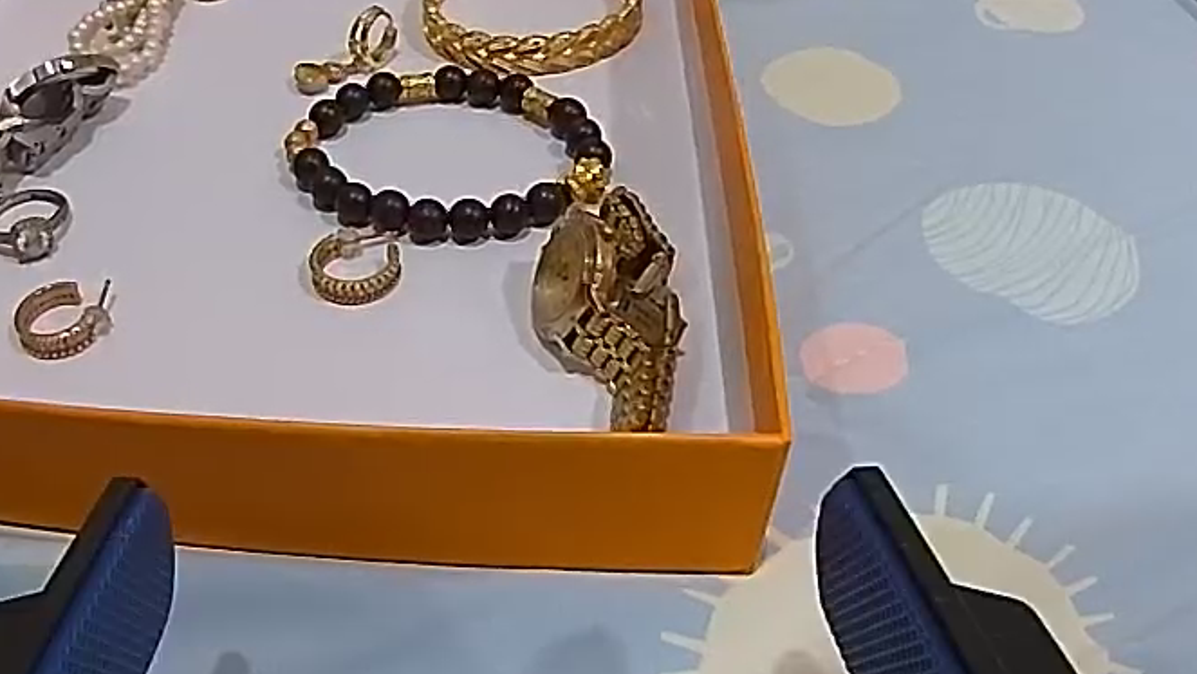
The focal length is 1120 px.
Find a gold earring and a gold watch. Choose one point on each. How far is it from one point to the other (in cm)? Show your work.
Gold earring: at (91, 324), depth ≈ 20.0 cm
Gold watch: at (602, 308), depth ≈ 18.7 cm
Offset in the image plane ≈ 9.4 cm
Depth offset = 20.0 - 18.7 = 1.3 cm
Total distance = sqrt(offset in the image plane^2 + depth offset^2) = sqrt(9.4^2 + 1.3^2) = 9.5 cm
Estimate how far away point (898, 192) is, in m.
0.23
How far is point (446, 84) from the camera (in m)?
0.26
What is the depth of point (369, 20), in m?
0.27
